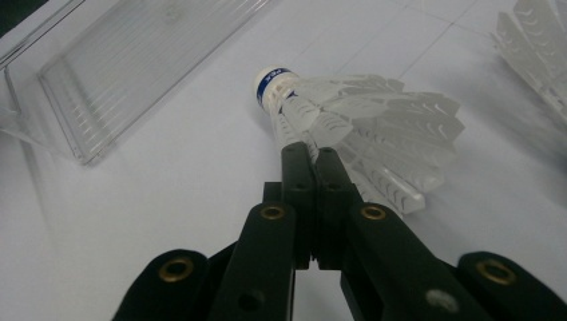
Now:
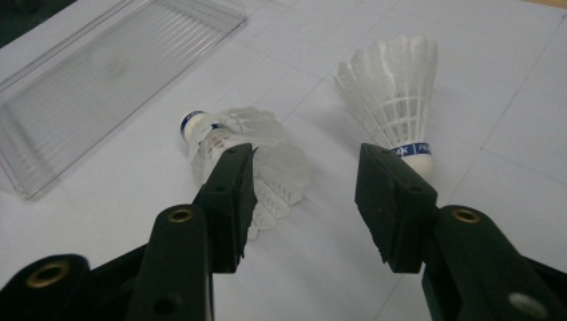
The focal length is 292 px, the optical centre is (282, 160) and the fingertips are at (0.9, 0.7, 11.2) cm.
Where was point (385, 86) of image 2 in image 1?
out of view
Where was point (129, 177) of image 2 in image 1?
[192, 145]
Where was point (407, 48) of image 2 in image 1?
out of view
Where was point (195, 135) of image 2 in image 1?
[280, 104]
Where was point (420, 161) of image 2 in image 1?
out of view
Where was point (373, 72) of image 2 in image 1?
out of view
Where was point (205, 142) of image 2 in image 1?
[299, 112]
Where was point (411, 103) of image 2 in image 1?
out of view
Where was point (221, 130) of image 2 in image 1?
[316, 100]
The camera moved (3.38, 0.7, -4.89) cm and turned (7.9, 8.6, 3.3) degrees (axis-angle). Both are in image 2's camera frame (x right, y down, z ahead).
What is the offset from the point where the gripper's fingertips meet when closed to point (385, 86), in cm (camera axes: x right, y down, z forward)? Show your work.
Same point in image 1: out of view, so can't triangulate
Depth ≈ 15.8 cm
Right of the camera = (x − centre x) × depth ÷ focal length = (385 − 282) × 15.8 ÷ 292 = 5.6 cm
Down from the camera = (y − centre y) × depth ÷ focal length = (86 − 160) × 15.8 ÷ 292 = -4.0 cm
Offset = (right, down, depth) − fingertips = (5.6, -4.0, 15.8) − (0.9, 0.7, 11.2) = (4.7, -4.7, 4.6) cm
Between the fingers? no
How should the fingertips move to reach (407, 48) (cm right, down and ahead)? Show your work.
Same point in image 1: out of view, so can't triangulate
Depth ≈ 15.8 cm
Right of the camera = (x − centre x) × depth ÷ focal length = (407 − 282) × 15.8 ÷ 292 = 6.8 cm
Down from the camera = (y − centre y) × depth ÷ focal length = (48 − 160) × 15.8 ÷ 292 = -6.1 cm
Offset = (right, down, depth) − fingertips = (6.8, -6.1, 15.8) − (0.9, 0.7, 11.2) = (5.9, -6.8, 4.6) cm
Between the fingers? no
